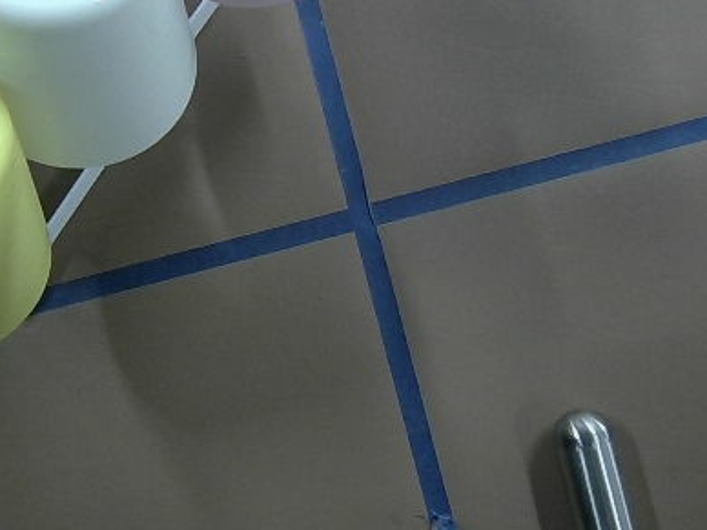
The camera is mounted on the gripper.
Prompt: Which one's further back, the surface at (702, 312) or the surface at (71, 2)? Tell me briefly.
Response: The surface at (702, 312) is farther.

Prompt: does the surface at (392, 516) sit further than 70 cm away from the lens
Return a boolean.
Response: False

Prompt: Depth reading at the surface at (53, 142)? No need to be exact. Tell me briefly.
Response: Roughly 25 cm.

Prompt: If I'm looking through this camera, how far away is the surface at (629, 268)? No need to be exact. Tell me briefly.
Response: Depth: 35 cm.

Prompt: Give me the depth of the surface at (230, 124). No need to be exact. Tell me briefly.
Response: The surface at (230, 124) sits about 36 cm away.

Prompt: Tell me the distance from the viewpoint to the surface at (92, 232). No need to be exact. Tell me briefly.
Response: 36 cm, roughly.

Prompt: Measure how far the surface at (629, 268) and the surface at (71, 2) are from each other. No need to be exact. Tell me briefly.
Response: Around 24 cm.

